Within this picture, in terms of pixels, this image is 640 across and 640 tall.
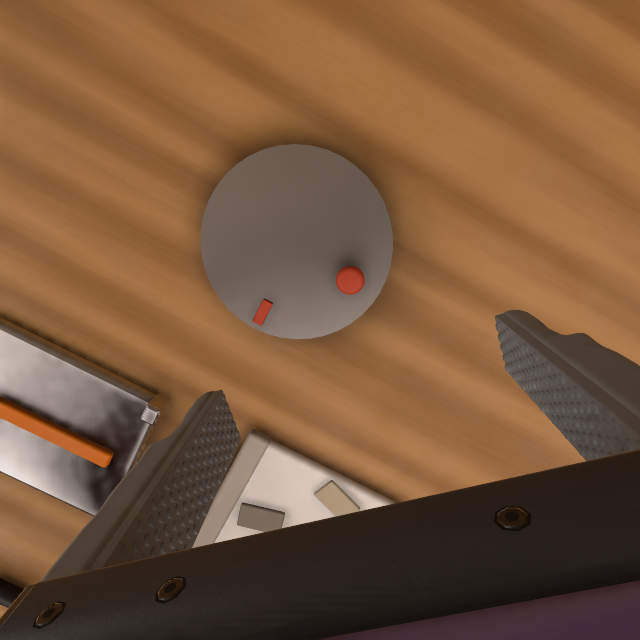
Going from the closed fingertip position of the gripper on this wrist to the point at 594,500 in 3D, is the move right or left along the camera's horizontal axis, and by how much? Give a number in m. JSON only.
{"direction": "right", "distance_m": 0.020}

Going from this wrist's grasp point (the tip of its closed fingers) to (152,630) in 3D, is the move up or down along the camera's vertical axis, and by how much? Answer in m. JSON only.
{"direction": "down", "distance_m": 0.018}

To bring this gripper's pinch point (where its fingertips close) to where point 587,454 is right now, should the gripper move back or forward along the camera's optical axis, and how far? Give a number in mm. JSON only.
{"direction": "back", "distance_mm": 70}

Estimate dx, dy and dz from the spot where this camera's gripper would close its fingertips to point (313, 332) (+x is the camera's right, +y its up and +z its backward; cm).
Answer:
(-2.1, 1.5, -16.5)

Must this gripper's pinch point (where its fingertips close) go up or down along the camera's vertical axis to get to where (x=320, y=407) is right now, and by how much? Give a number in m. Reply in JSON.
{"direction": "down", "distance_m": 0.050}

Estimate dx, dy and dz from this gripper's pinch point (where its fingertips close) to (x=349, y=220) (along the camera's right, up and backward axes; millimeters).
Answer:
(5, 95, -141)

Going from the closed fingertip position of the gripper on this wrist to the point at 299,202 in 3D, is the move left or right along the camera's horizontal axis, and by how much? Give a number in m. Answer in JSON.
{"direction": "left", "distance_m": 0.031}

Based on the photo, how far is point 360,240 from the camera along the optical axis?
0.328 metres

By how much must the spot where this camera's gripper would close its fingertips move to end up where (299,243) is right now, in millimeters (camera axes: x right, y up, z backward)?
(-31, 79, -148)

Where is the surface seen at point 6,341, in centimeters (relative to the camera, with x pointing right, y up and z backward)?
(-25.8, -1.8, -37.8)

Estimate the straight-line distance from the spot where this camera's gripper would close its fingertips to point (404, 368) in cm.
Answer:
19.8

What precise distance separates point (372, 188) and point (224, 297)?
134 mm

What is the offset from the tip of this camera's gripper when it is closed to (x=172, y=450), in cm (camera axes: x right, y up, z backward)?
(-6.3, -1.7, 3.9)

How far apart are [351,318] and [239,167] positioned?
0.134m

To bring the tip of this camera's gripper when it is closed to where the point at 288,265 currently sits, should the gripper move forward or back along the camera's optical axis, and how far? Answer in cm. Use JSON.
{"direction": "forward", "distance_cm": 15.2}

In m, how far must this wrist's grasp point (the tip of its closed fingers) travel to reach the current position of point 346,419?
0.215

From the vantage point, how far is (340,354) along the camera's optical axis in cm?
37.5

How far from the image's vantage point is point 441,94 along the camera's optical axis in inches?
12.59

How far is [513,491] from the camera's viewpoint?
6.6cm

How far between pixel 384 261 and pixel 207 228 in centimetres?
13.0
